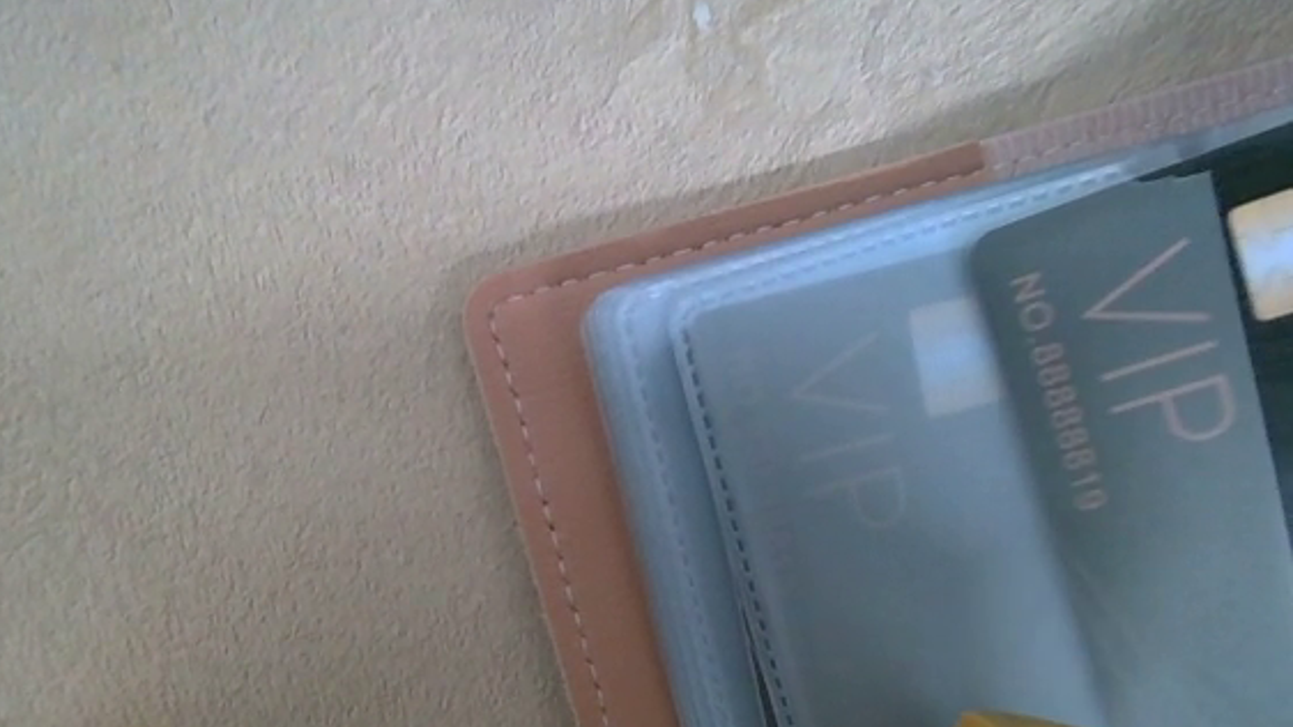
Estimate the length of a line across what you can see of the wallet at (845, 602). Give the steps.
Real size: about 7.6 cm
Endpoints: (568, 678), (1278, 484)
Apparent size = sqrt((1278 - 568)^2 + (678 - 484)^2) = 736 px
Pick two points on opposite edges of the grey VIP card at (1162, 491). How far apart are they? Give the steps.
Real size: about 2.3 cm
Endpoints: (1050, 520), (1271, 464)
Apparent size = sqrt((1271 - 1050)^2 + (520 - 464)^2) = 228 px
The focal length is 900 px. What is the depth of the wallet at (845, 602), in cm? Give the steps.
Distance from the camera = focal length * real size / apparent size = 900 * 7.6 / 736 = 9.3 cm
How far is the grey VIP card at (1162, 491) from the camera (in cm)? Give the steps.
Distance from the camera = focal length * real size / apparent size = 900 * 2.3 / 228 = 9.1 cm
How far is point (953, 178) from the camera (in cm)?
10.0
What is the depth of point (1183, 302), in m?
0.089
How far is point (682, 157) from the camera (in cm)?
9.8
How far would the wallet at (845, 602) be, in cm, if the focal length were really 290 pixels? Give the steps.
Distance from the camera = focal length * real size / apparent size = 290 * 7.6 / 736 = 3.0 cm
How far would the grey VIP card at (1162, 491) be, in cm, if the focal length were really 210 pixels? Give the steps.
Distance from the camera = focal length * real size / apparent size = 210 * 2.3 / 228 = 2.1 cm
